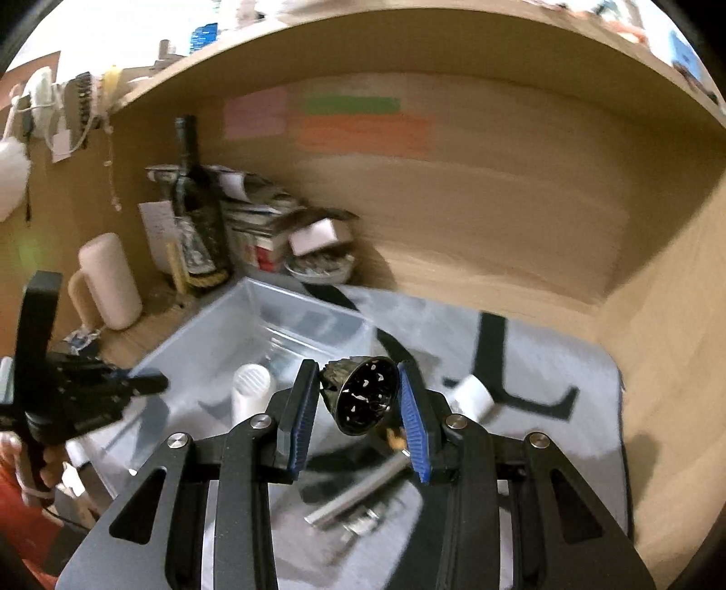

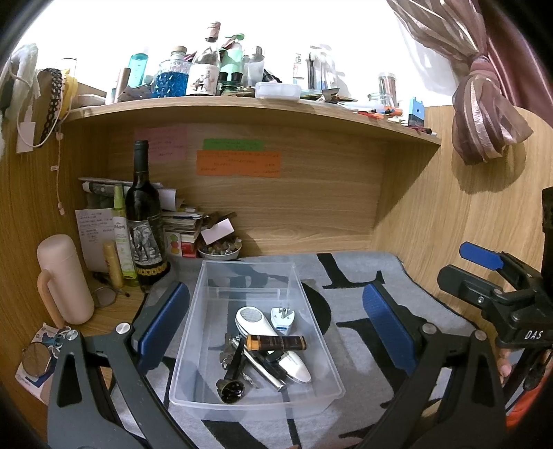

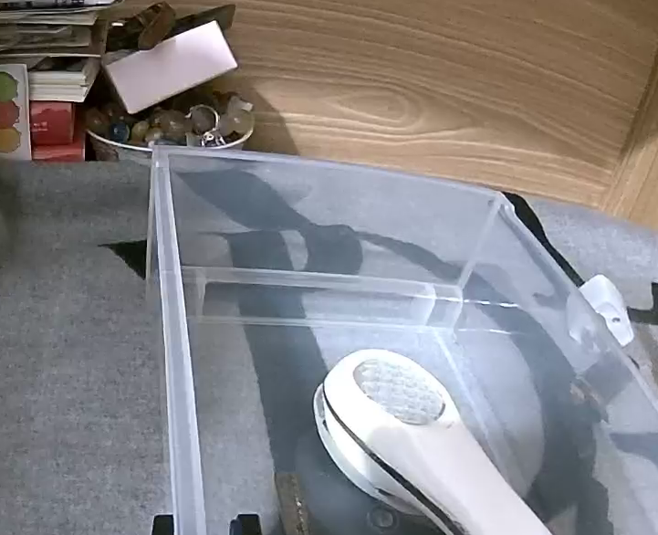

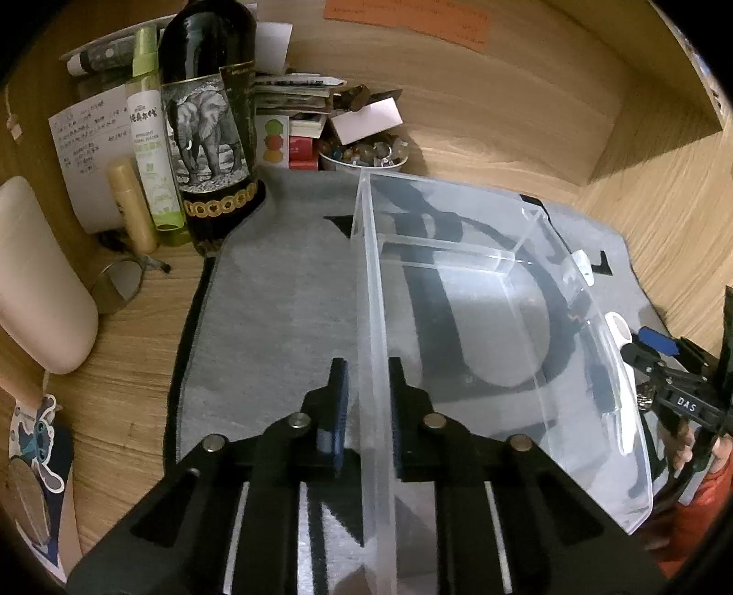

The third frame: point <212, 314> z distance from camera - 25.2 centimetres
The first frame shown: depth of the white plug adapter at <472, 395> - 23.5 centimetres
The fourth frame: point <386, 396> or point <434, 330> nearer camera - point <386, 396>
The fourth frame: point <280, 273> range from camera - 21.2 centimetres
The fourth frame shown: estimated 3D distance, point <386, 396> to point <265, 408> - 9.3 centimetres
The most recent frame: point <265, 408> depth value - 15.0 centimetres
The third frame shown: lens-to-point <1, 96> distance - 25.0 centimetres
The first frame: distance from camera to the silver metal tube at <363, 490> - 18.3 centimetres
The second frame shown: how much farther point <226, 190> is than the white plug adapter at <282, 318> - 21.9 centimetres
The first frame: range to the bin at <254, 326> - 33.8 centimetres
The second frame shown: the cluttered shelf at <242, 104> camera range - 26.6 centimetres
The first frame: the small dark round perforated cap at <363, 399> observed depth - 11.4 centimetres
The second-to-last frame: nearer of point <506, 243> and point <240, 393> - point <240, 393>
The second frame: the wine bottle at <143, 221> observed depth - 31.1 centimetres
